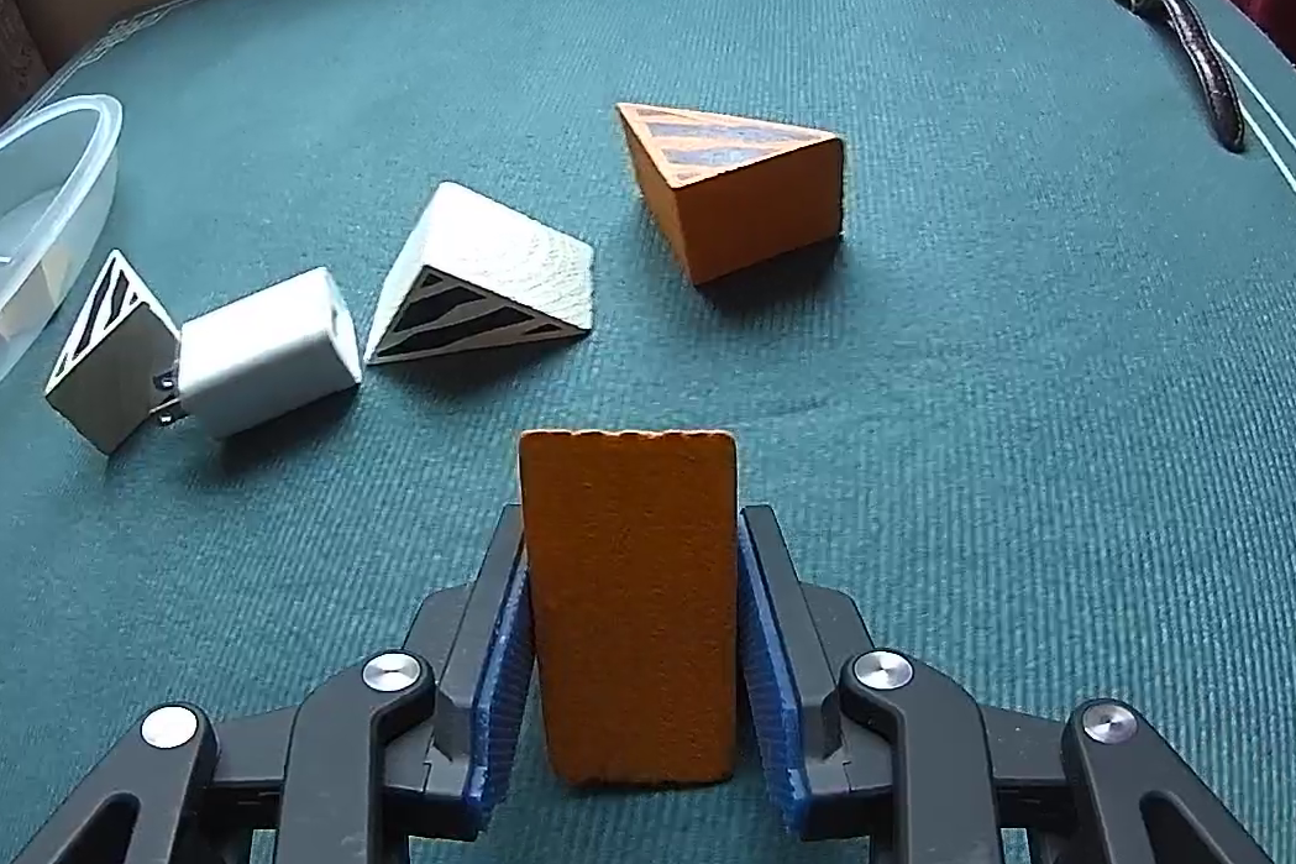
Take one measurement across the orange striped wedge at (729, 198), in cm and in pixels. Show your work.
Real span ≈ 3.7 cm
Opposite edges: (727, 277), (732, 115)
Span in pixels = √((732 - 727)² + (277 - 115)²) = 162 px
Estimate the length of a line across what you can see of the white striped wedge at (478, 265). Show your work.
Real span ≈ 3.7 cm
Opposite edges: (478, 193), (478, 351)
Span in pixels = 351 - 193 = 158 px
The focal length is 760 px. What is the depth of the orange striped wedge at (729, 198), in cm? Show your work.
Distance = focal length × real span / span in pixels = 760 × 3.7 / 162 = 17.4 cm
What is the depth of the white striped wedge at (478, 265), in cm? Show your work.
Distance = focal length × real span / span in pixels = 760 × 3.7 / 158 = 17.8 cm
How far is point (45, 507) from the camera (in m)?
0.166
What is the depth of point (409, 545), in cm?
14.3
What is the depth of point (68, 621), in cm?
14.0
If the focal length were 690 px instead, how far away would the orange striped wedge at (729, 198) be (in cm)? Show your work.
Distance = focal length × real span / span in pixels = 690 × 3.7 / 162 = 15.8 cm
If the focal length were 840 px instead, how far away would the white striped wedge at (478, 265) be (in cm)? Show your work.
Distance = focal length × real span / span in pixels = 840 × 3.7 / 158 = 19.7 cm
